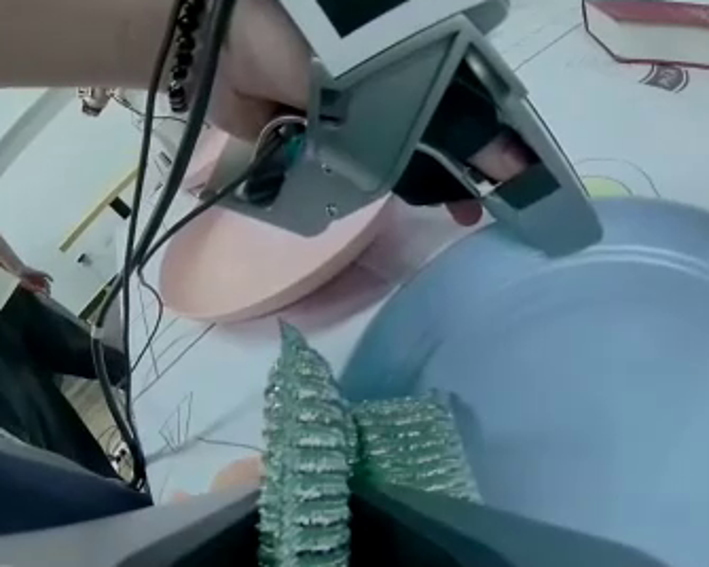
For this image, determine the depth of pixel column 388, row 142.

Looks like 3.5 inches.

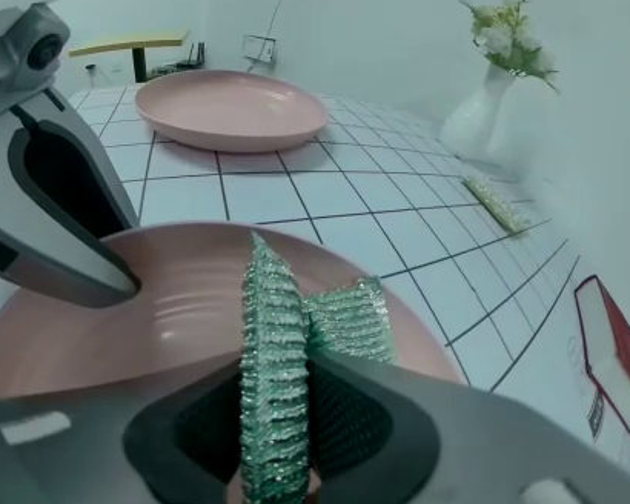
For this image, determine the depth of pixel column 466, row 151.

Looks like 16.6 inches.

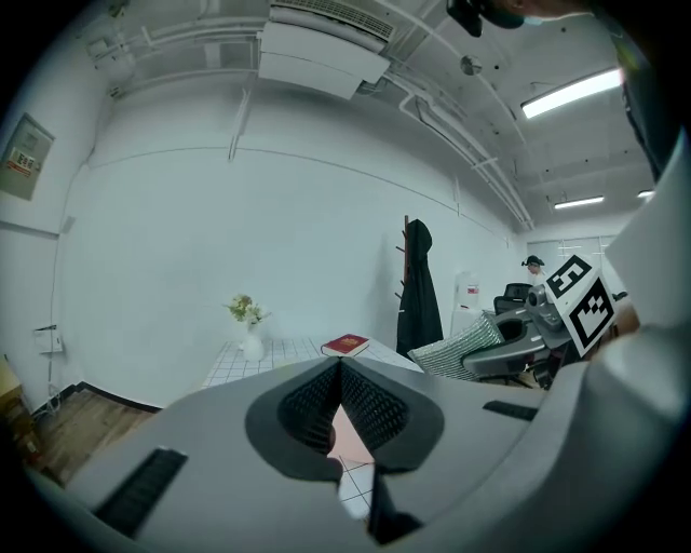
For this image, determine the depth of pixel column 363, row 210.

Looks like 50.7 inches.

